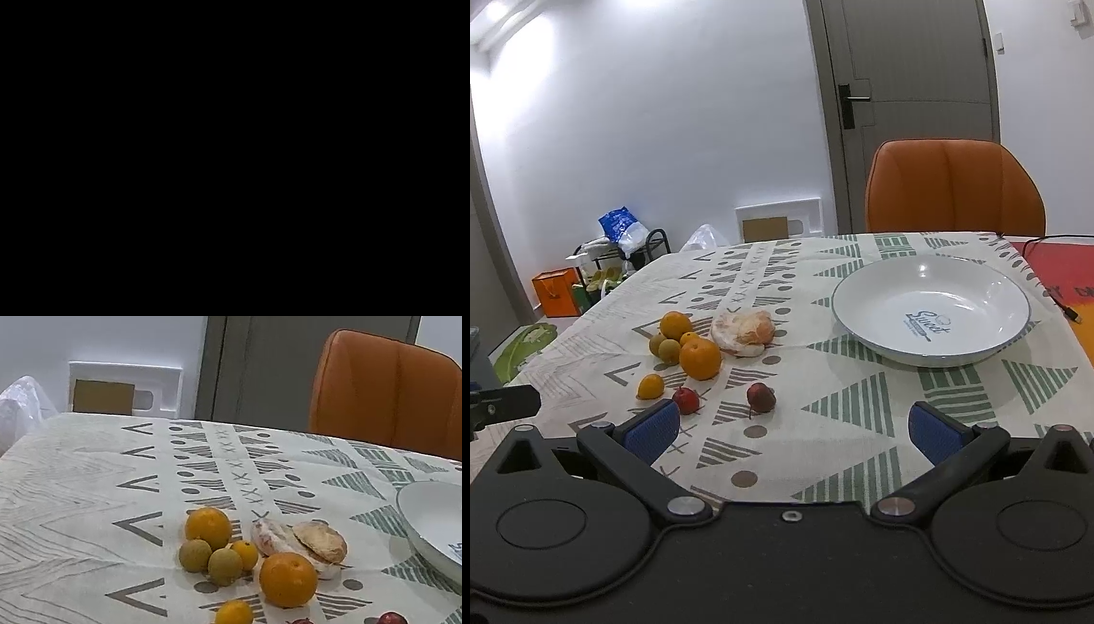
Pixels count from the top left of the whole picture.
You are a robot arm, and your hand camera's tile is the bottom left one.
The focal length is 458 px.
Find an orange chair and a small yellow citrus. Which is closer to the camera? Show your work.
Orange chair: at (399, 408), depth: about 95.2 cm
Small yellow citrus: at (233, 618), depth: about 30.4 cm
Depths: 30.4 < 95.2
Closer to the camera: small yellow citrus
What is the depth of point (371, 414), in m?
0.920
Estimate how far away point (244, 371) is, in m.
1.797
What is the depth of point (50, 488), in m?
0.437
